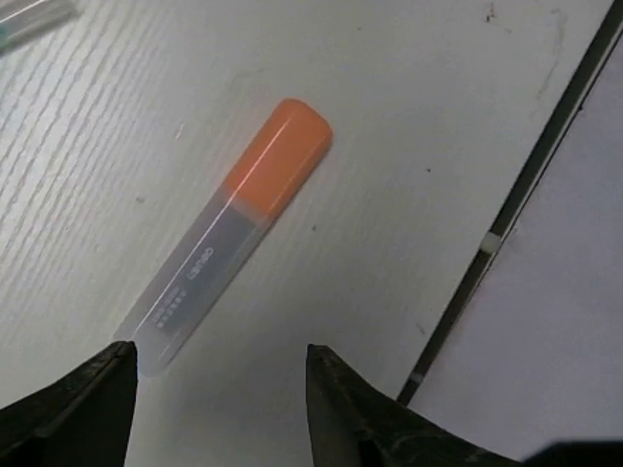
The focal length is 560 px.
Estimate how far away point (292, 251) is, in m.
0.225
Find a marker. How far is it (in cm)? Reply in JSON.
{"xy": [228, 232], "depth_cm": 20.7}
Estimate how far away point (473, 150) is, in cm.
22.7
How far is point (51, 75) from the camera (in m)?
0.204
